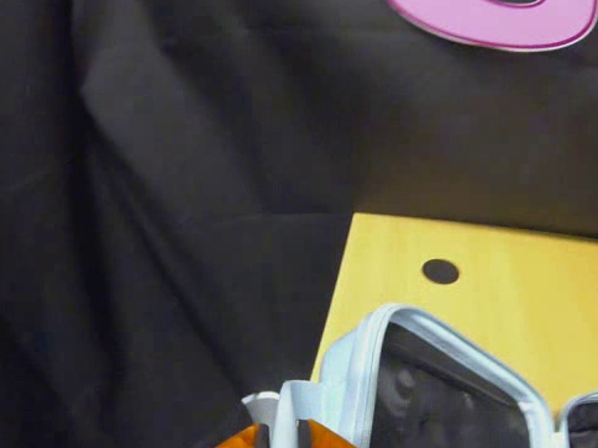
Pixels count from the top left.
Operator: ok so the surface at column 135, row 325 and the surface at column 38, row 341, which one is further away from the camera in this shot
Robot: surface at column 135, row 325
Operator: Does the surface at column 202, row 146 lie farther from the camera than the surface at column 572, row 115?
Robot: Yes.
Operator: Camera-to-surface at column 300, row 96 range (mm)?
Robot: 517
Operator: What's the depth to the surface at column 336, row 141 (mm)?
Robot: 553
